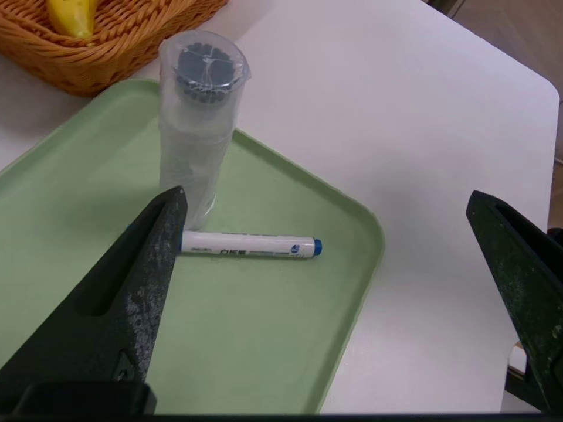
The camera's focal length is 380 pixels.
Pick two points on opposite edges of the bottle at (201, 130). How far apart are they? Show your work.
True size ≈ 3.7 cm
Endpoints: (159, 129), (233, 131)
Size in pixels = √((233 - 159)² + (131 - 129)²) = 74 px
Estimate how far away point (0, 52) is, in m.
0.304
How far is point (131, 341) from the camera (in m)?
0.081
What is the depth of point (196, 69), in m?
0.163
